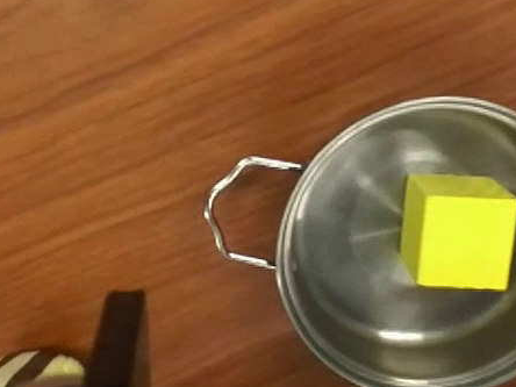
**Let's figure out how wide the block at <466, 242> is. Use mm.**
37 millimetres

**What is the depth value of the block at <466, 242>? Use mm.**
275 millimetres

**How far off is the bowl at <341, 273> from whoever took this picture? Use mm.**
307 millimetres

**Tell me how far it is between the bowl at <341, 273> and the block at <466, 242>. Use mm.**
50 millimetres

